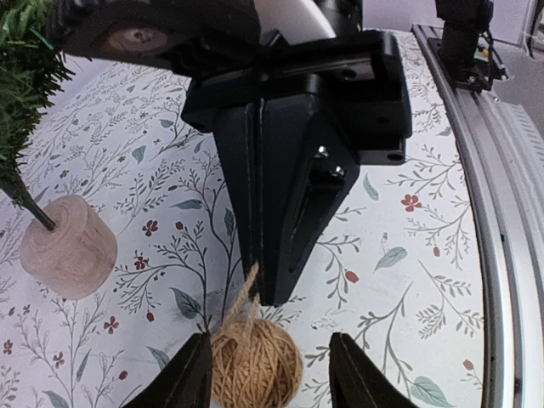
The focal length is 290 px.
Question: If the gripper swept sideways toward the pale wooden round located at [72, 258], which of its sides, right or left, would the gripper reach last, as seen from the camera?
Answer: left

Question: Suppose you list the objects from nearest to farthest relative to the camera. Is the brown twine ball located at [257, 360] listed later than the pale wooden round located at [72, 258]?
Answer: no

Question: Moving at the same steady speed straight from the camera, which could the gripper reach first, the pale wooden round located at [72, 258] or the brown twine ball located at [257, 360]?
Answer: the brown twine ball

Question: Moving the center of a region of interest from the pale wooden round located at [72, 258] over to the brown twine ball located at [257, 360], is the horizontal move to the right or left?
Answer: right

